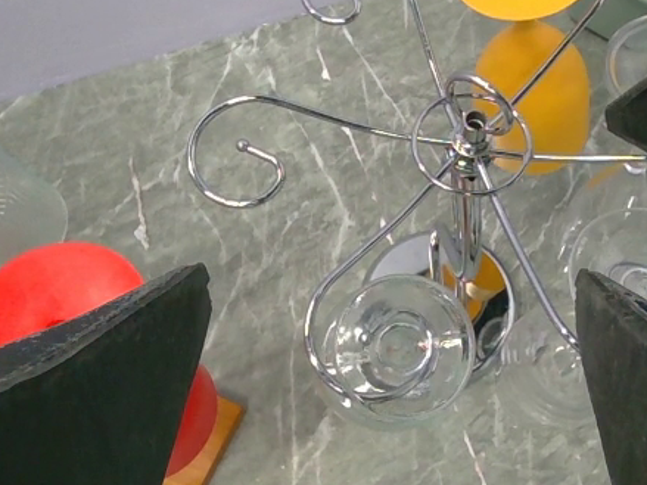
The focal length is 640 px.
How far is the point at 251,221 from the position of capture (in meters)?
0.647

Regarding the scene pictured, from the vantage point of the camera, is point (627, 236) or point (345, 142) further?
point (345, 142)

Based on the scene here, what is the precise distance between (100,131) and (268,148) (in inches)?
7.11

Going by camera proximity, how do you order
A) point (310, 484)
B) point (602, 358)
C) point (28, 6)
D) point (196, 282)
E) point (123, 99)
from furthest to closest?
point (123, 99) → point (28, 6) → point (310, 484) → point (196, 282) → point (602, 358)

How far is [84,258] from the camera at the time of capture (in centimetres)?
28.8

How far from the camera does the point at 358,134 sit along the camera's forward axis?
0.666 meters

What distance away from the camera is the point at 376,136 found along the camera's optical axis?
0.662 m

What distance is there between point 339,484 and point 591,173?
38.3 cm

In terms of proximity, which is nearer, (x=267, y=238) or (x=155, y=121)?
(x=267, y=238)

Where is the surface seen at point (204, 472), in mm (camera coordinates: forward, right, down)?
(552, -95, 188)

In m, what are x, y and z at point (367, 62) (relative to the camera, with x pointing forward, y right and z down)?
(0.696, 0.050, -0.200)

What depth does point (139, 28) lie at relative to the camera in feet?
2.294

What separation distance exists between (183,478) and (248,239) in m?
0.219

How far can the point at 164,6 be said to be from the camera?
2.232 feet

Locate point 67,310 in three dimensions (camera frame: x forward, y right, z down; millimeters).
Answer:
(280, -104, 27)

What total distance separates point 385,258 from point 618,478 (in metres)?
0.486

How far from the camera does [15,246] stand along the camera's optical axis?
1.244ft

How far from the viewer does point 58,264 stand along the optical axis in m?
0.287

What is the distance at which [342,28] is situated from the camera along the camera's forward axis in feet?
2.349

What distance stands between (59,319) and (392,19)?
551 millimetres

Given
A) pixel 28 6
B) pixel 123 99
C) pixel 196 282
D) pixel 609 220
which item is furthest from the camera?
pixel 123 99

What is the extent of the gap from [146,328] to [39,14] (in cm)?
62.9

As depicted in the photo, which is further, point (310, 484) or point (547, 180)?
point (547, 180)
